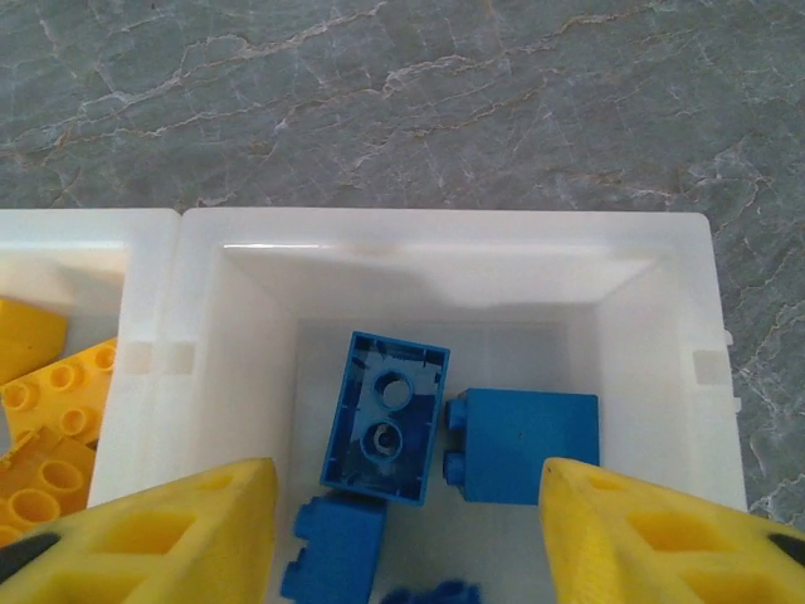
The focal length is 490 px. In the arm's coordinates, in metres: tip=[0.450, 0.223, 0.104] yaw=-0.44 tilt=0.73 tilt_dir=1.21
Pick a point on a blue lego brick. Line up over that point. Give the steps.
Blue lego brick: at (393, 386)
Where the gripper would land: (421, 465)
Gap right in the image ≈ -0.009 m
Gap up in the image ≈ 0.023 m
Image right, in the arm's axes = (cos(yaw), sin(yaw)) = (cos(-0.44), sin(-0.44)) = (0.905, -0.426)
Image up, in the arm's axes = (-sin(yaw), cos(yaw)) = (0.426, 0.905)
Move = gap right × image right + gap up × image up = -0.009 × (0.905, -0.426) + 0.023 × (0.426, 0.905) = (0.002, 0.025) m
Target = tip + move = (0.450, 0.223) + (0.002, 0.025) = (0.452, 0.248) m
Distance to move = √(0.002² + 0.025²) = 0.025 m
Lined up before the move (within 0.02 m)? 0.025 ≥ 0.02, so no
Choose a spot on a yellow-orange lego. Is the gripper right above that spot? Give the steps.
Yellow-orange lego: at (59, 397)
Where the gripper would land: (421, 465)
Gap right in the image ≈ -0.124 m
Gap up in the image ≈ 0.020 m
Image right, in the arm's axes = (cos(yaw), sin(yaw)) = (cos(-0.44), sin(-0.44)) = (0.905, -0.426)
Image up, in the arm's axes = (-sin(yaw), cos(yaw)) = (0.426, 0.905)
Move = gap right × image right + gap up × image up = -0.124 × (0.905, -0.426) + 0.020 × (0.426, 0.905) = (-0.104, 0.071) m
Target = tip + move = (0.450, 0.223) + (-0.104, 0.071) = (0.346, 0.294) m
Distance to move = √((-0.104)² + 0.071²) = 0.126 m
Lined up (within 0.02 m)? 0.126 ≥ 0.02, so no
